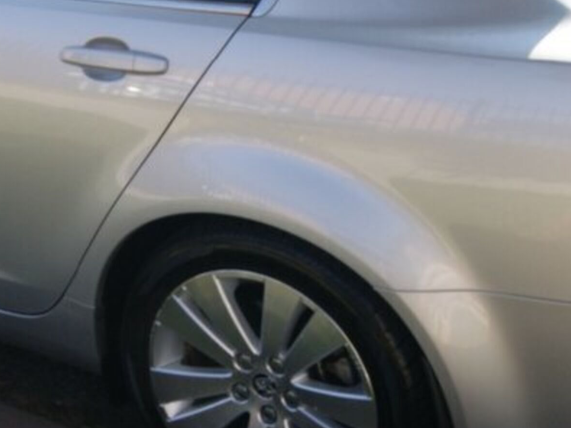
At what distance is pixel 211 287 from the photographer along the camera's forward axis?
3574 millimetres

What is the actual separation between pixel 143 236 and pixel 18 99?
0.44 metres

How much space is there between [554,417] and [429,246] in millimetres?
443

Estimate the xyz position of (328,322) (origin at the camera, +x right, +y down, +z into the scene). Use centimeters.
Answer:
(9, 23, 344)

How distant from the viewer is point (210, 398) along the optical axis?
3.73 m

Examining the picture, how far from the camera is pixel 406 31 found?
3315mm

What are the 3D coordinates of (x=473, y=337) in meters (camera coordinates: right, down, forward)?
(0.38, 0.25, 3.28)

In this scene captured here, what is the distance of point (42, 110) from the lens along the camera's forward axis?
12.1ft

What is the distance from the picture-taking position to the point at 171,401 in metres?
3.77

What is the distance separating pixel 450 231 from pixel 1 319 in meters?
1.36

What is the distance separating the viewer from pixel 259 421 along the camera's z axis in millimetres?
3653

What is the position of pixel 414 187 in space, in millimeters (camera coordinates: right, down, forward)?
(261, -54, 3253)

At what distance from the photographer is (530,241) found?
318cm

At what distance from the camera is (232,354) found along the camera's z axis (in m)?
3.61

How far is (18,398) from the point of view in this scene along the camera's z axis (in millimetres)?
4415

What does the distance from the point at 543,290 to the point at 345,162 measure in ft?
1.57
